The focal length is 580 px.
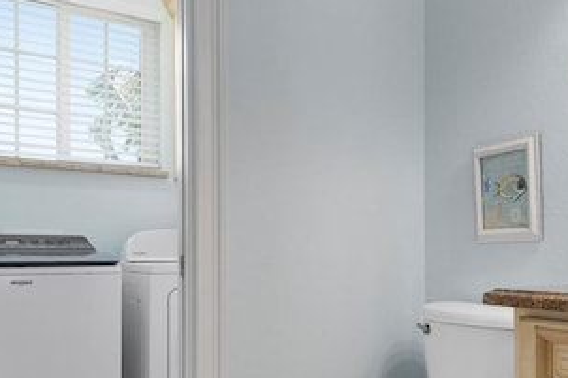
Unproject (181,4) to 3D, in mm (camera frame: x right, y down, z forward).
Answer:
(-272, -511, 1765)

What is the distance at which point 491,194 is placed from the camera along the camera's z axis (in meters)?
1.80

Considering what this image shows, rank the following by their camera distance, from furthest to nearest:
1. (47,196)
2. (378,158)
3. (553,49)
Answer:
(47,196) → (378,158) → (553,49)

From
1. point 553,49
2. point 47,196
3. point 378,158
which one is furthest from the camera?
point 47,196

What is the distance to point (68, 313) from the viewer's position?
2330 mm

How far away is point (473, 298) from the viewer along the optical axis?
1.86 meters

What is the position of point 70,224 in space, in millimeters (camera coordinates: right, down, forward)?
(-979, 182, 2943)

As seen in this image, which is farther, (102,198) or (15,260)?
(102,198)

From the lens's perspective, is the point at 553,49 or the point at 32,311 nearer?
the point at 553,49

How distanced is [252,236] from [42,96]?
5.61 feet

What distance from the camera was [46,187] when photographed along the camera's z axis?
2.93 m

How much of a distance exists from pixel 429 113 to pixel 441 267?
1.88ft

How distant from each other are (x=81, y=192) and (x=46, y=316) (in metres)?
0.83

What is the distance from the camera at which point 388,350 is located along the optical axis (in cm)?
201

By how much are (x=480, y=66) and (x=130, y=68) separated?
1.97m

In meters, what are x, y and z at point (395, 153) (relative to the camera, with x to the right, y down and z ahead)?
(0.41, -0.13, 2.09)

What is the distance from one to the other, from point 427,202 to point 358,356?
62 centimetres

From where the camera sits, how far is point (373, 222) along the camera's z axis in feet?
6.65

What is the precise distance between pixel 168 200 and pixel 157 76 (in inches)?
26.4

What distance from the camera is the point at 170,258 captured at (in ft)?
9.29

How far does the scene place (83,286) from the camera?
2361 millimetres

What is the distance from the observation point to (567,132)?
157 centimetres

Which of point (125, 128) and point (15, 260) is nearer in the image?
point (15, 260)
